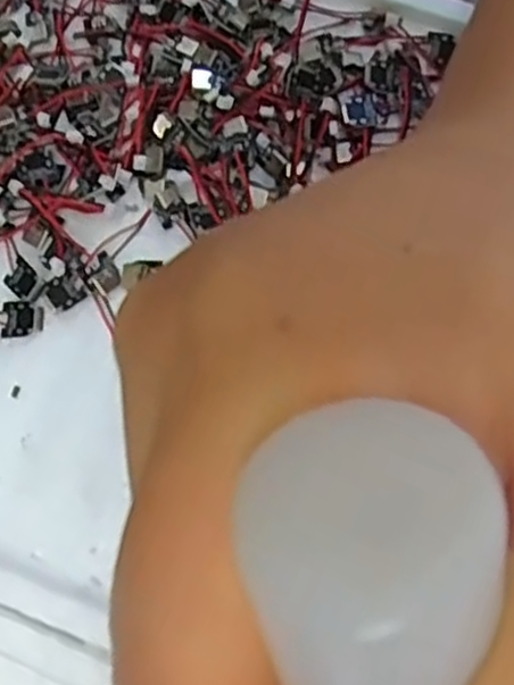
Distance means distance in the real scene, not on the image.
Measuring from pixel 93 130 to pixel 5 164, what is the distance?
0.034 meters

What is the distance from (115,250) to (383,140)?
0.346 ft

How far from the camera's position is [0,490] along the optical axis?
10.76 inches

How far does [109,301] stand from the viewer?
0.931ft

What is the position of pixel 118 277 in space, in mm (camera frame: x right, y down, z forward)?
(-48, -23, 285)

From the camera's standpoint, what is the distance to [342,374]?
8.2cm

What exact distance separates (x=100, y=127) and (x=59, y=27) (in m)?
0.049

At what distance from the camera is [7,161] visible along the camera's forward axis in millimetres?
291

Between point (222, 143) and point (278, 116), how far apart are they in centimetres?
2.3

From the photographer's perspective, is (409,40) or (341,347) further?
(409,40)

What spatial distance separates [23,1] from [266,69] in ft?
0.329

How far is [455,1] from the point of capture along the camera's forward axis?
0.976 feet

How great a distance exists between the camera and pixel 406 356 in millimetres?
83

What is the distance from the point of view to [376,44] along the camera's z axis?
0.302 m

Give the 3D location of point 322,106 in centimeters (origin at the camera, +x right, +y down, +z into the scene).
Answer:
(2.4, -8.5, 28.9)

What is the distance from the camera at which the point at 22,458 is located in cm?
27.6

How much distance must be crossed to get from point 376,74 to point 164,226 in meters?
0.097

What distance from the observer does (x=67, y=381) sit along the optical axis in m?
0.280

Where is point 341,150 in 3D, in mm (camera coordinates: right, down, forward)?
(31, -70, 292)

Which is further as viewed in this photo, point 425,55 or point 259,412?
point 425,55

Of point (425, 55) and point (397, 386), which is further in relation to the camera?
point (425, 55)
